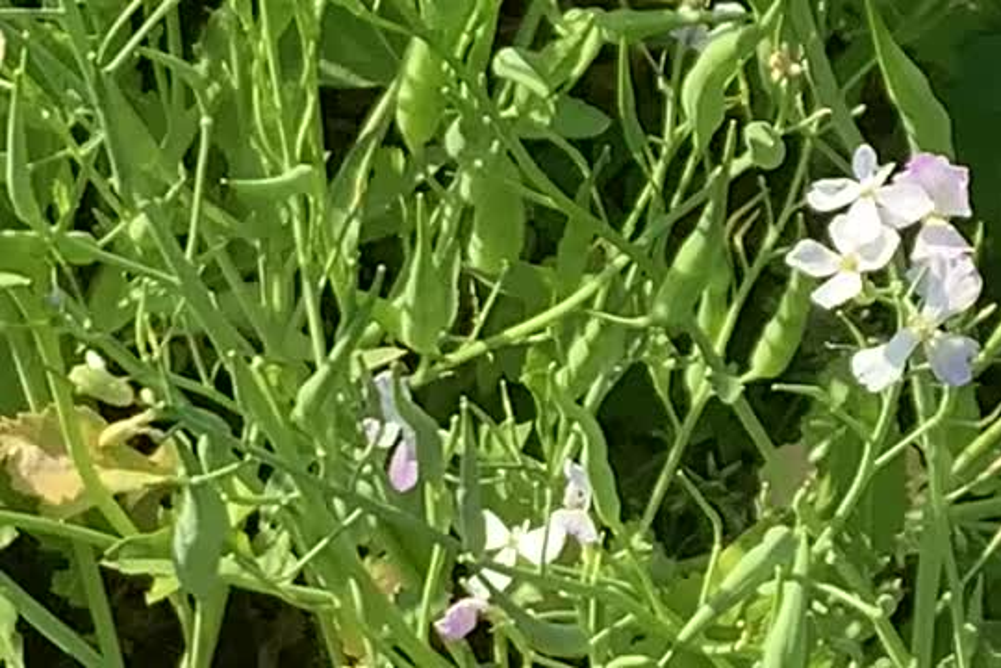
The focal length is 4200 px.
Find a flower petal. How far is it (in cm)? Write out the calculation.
Location: (885, 360)
Endpoints: (857, 381), (916, 336)
Apparent span = √((916 - 857)² + (381 - 336)²) = 74 px
True span ≈ 1.8 cm
Depth = focal length × true span / apparent span = 4200 × 1.8 / 74 = 102.2 cm
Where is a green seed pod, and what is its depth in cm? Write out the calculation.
Location: (694, 260)
Endpoints: (666, 323), (725, 171)
Apparent span = √((725 - 666)² + (323 - 171)²) = 163 px
True span ≈ 3.9 cm
Depth = focal length × true span / apparent span = 4200 × 3.9 / 163 = 100.5 cm
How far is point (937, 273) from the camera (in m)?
0.995
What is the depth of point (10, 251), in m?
1.069
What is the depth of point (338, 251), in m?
1.051
